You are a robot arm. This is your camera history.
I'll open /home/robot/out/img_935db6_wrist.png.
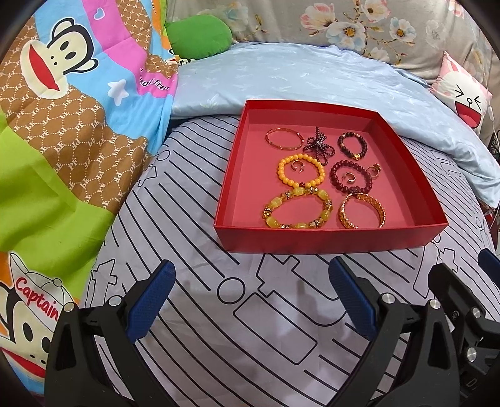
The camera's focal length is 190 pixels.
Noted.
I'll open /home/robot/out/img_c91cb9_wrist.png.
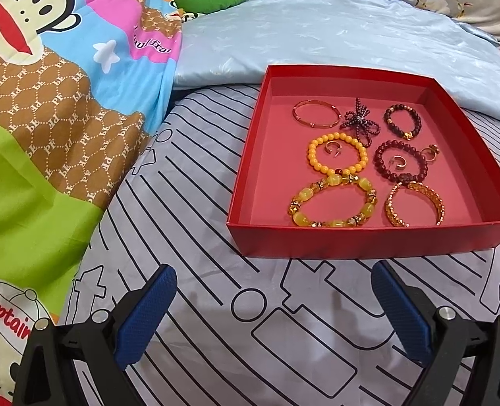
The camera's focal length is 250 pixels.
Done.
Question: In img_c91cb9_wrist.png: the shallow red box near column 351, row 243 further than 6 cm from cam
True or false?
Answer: true

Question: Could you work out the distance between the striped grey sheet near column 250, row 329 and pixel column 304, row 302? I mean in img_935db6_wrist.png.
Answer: 5.2 cm

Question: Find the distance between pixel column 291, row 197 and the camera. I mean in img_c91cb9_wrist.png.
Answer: 21.3 cm

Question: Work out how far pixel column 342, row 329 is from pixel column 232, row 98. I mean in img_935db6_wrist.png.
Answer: 37.6 cm

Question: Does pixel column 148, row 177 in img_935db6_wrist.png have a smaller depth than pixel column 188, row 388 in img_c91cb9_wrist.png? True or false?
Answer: false

